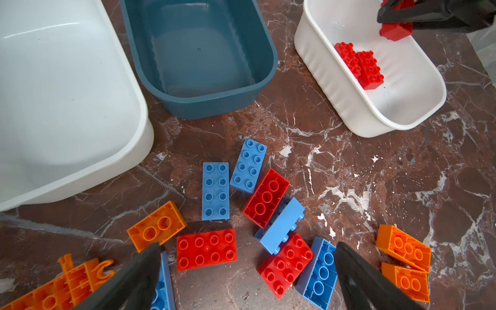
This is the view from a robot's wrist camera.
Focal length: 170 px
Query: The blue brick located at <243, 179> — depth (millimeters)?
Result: around 219 mm
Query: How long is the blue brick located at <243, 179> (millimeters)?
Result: around 64 mm
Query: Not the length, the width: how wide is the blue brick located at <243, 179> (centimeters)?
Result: around 3.2 cm
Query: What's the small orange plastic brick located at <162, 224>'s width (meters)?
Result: around 0.032 m
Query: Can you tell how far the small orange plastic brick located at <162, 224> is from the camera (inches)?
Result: around 7.5 in
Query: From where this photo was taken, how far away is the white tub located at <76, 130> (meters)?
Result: around 0.211 m
